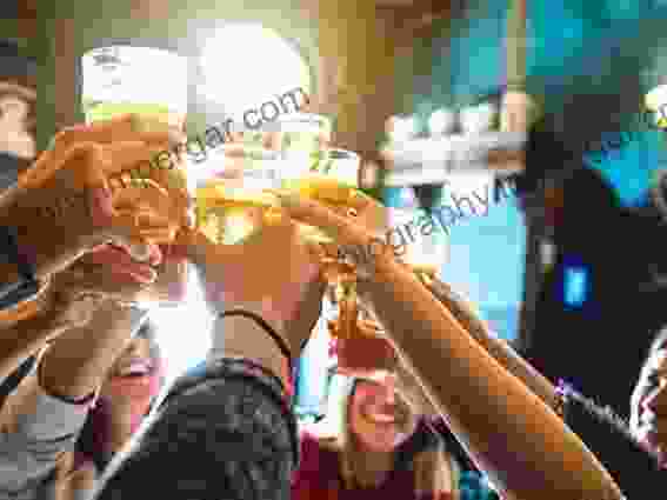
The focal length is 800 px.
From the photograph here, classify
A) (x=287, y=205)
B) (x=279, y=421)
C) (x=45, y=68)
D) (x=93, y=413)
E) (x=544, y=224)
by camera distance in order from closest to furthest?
(x=279, y=421), (x=287, y=205), (x=93, y=413), (x=45, y=68), (x=544, y=224)

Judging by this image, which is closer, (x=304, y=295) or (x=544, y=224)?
(x=304, y=295)

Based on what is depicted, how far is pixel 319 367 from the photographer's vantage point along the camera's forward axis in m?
2.86

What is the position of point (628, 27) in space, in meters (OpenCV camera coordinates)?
(2.22, -1.67, 6.02)

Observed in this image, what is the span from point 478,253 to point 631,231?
1188 mm

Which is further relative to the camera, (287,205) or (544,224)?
(544,224)

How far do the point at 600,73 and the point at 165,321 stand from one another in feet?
14.6

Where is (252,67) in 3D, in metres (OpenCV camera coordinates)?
(-0.59, -1.32, 5.74)

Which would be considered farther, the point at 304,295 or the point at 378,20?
the point at 378,20

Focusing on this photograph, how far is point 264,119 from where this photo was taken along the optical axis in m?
1.84

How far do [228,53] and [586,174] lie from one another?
290cm

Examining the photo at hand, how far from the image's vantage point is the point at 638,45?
5.97 meters

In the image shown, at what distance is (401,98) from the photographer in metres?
6.89

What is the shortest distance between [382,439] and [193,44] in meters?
3.85

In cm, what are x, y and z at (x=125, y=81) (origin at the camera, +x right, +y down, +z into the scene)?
(-36, -29, 137)

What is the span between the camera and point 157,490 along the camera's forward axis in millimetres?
607

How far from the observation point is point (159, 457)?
2.06ft

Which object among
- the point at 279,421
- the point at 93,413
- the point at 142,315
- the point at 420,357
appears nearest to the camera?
the point at 279,421

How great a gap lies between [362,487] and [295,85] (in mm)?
4022

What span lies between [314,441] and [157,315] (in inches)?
26.5

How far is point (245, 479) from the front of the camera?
64 cm

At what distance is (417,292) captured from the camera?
94cm

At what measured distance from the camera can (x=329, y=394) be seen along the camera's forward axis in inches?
107
